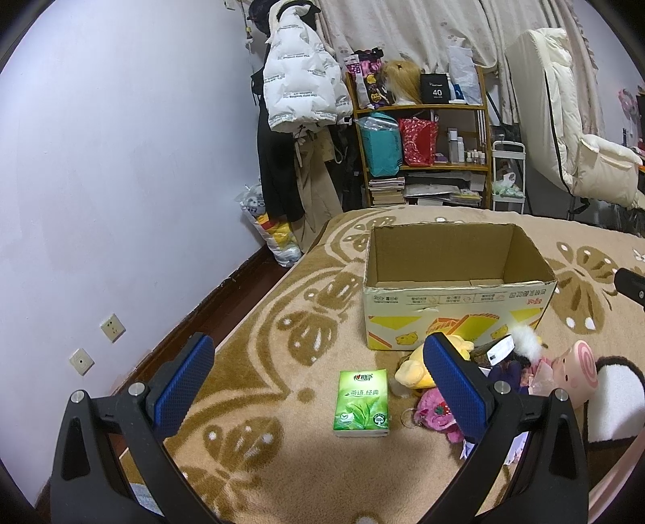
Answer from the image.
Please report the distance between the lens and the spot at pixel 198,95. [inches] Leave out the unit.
36.4
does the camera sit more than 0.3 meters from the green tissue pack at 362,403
No.
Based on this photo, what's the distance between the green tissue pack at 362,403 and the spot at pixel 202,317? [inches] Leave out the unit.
42.4
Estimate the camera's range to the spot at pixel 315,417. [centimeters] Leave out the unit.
24.1
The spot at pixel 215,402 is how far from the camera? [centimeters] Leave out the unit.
28.0
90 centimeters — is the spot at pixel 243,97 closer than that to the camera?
No.
